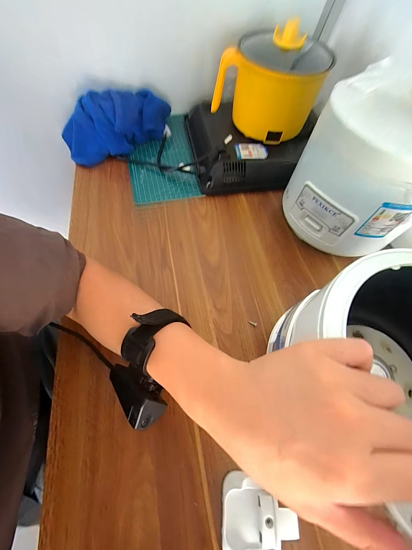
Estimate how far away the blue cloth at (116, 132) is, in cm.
50.5
